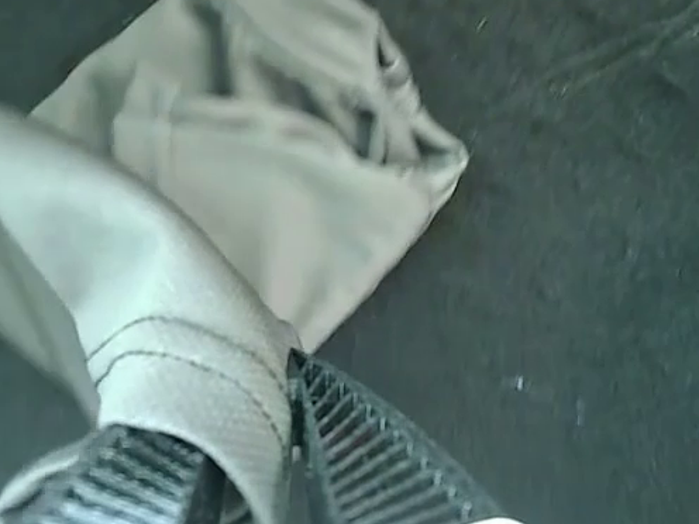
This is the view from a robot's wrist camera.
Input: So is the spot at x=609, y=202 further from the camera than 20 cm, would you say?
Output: Yes.
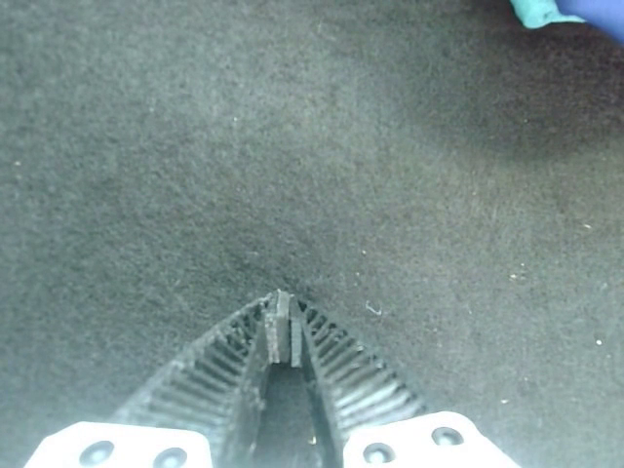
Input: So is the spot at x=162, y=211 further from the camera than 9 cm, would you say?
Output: Yes.
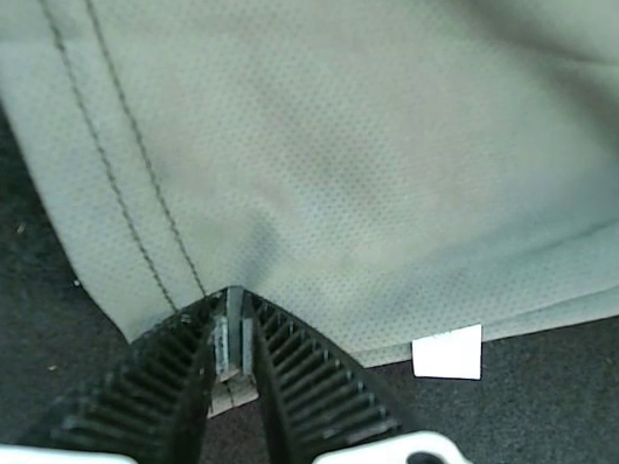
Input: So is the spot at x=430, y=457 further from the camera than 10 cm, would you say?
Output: No.
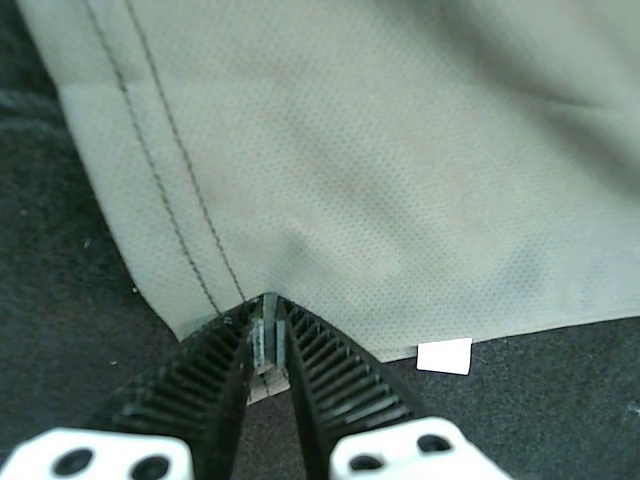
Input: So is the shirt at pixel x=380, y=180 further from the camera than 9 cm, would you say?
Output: Yes.
